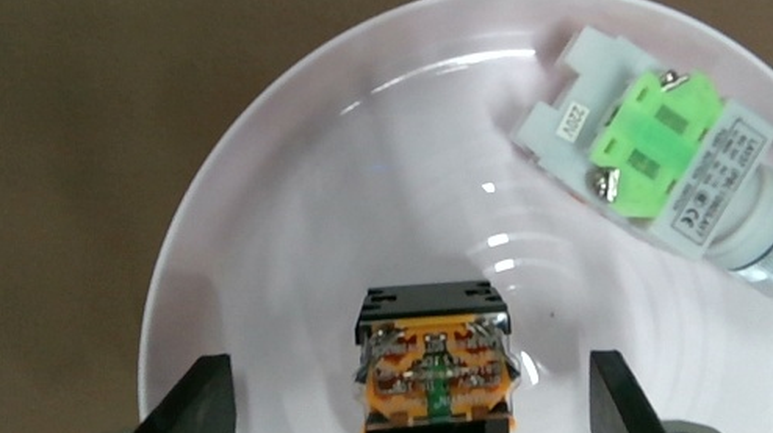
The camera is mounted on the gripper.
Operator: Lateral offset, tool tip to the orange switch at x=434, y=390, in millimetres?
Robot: Right 7 mm.
